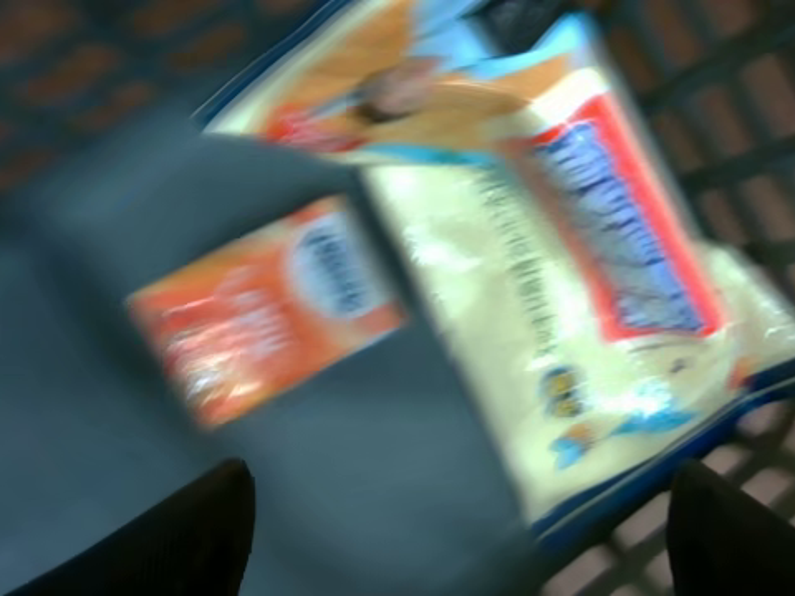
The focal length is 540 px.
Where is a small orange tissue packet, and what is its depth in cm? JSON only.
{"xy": [280, 303], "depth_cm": 18.2}
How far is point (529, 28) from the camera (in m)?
0.129
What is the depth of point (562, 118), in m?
0.133
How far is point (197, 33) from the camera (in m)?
0.165
